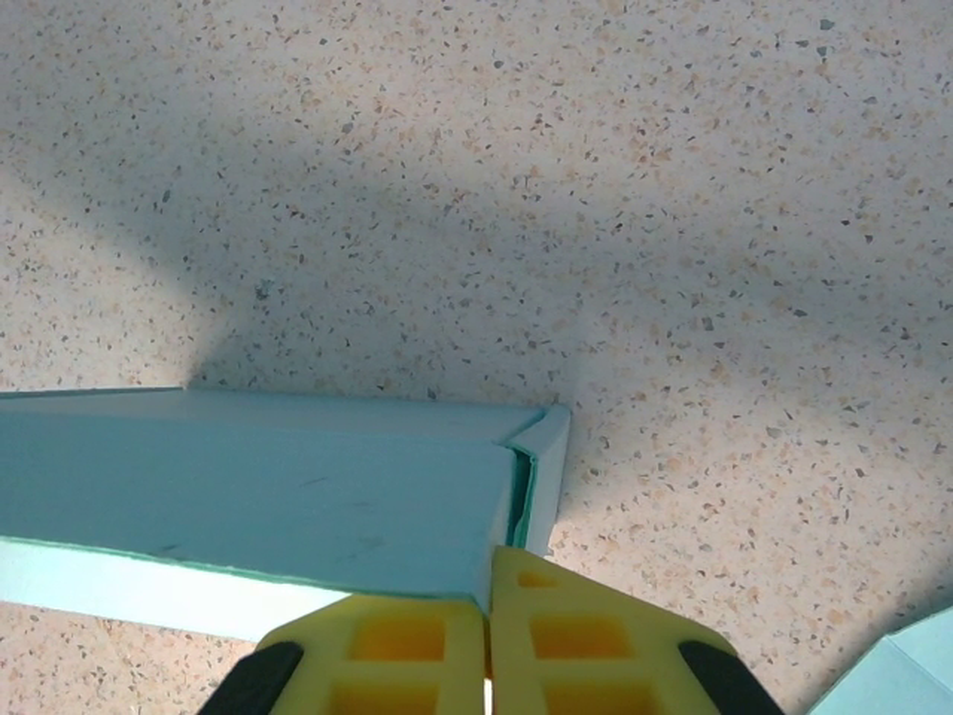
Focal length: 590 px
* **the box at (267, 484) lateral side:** Left
